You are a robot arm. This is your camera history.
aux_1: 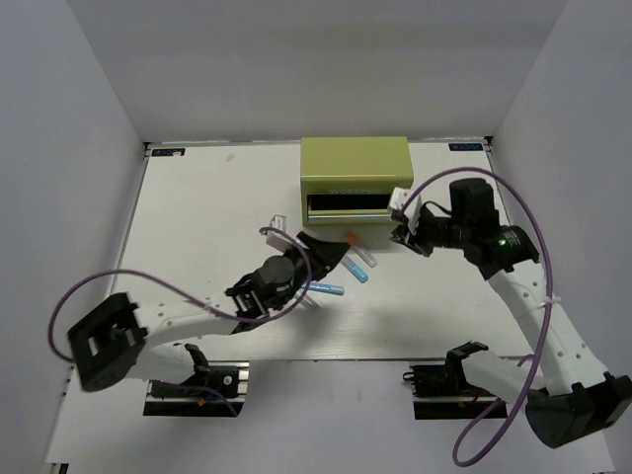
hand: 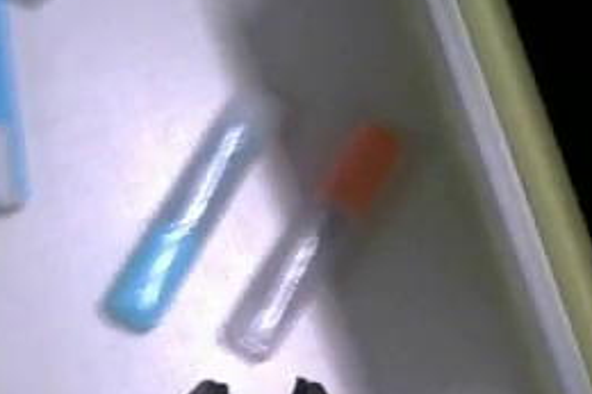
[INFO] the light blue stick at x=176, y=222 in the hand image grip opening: 2.6 cm.
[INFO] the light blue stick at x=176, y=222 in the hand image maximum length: 12.1 cm.
